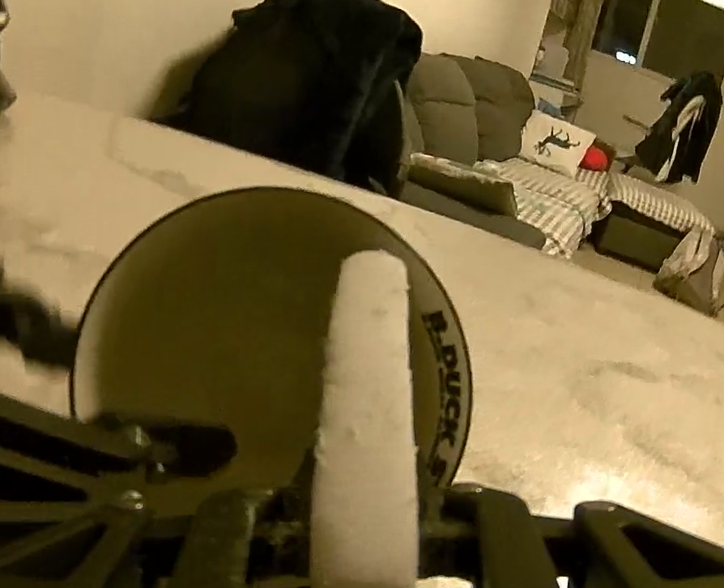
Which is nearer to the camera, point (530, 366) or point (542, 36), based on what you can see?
point (530, 366)

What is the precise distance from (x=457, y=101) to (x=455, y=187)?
1234 mm

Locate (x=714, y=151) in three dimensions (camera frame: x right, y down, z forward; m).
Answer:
(3.027, -1.259, 4.472)

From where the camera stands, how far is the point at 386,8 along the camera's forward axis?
3.842ft

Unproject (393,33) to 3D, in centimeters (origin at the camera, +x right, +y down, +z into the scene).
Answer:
(6.4, -53.9, 116.9)

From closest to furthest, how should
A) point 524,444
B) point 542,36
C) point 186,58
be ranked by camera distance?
point 524,444
point 186,58
point 542,36

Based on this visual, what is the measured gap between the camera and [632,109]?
473.1 centimetres

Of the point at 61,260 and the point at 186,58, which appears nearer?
the point at 61,260

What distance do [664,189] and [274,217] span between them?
418.0 centimetres

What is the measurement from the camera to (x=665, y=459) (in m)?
0.29

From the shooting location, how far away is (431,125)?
227.6cm

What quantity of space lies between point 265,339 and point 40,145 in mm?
526

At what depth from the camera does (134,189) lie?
1.597ft

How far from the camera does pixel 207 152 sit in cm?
62.3

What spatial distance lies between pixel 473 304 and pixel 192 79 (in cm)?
121.9

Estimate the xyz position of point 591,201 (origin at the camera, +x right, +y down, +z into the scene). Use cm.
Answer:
(113.6, -46.8, 282.6)

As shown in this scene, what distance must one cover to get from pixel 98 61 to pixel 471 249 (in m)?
0.98

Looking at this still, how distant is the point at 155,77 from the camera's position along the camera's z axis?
4.174 feet

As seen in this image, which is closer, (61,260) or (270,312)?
(270,312)

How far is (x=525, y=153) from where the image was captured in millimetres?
3163

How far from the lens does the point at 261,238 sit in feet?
0.54

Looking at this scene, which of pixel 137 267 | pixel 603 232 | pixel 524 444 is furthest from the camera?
pixel 603 232

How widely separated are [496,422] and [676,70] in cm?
538.3
